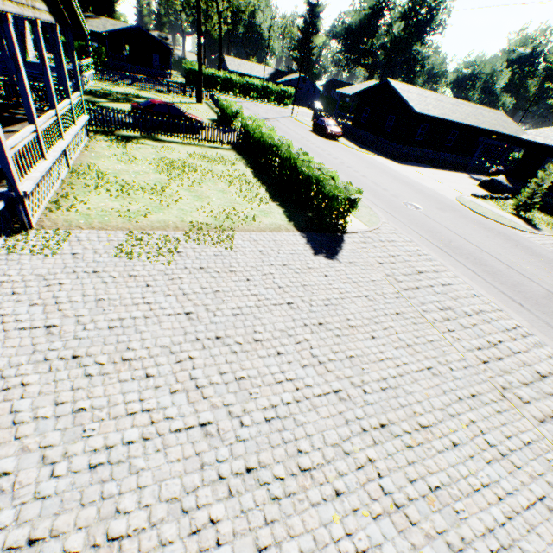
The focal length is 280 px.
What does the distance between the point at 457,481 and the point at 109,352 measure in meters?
6.29

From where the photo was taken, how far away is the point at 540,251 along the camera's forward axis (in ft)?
47.3

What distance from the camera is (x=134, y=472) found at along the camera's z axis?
3.73m

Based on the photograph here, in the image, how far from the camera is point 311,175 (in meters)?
11.6

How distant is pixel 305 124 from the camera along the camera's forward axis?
37750 mm

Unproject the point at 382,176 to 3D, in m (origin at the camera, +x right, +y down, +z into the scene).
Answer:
(8.16, -7.69, 21.31)

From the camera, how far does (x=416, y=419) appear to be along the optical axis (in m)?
5.20

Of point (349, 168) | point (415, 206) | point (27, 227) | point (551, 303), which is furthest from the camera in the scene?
point (349, 168)

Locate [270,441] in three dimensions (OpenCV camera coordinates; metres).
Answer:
(-0.10, 2.62, 4.37)

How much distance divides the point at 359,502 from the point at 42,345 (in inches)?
227

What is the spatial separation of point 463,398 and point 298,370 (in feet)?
11.7

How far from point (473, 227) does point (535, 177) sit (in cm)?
1806

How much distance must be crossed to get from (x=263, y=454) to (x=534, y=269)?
1462 cm

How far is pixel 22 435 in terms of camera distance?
381 centimetres

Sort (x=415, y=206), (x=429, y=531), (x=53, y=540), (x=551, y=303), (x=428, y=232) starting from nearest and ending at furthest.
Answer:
(x=53, y=540) < (x=429, y=531) < (x=551, y=303) < (x=428, y=232) < (x=415, y=206)

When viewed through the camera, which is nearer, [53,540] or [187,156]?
[53,540]

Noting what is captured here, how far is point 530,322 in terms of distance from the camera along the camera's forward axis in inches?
342

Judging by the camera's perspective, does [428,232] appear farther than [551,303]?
Yes

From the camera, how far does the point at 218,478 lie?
3.86 metres

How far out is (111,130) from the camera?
1644 cm

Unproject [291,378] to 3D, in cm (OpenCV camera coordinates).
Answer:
(29, 198, 539)

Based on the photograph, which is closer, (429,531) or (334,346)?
(429,531)

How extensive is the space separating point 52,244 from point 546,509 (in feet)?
37.4
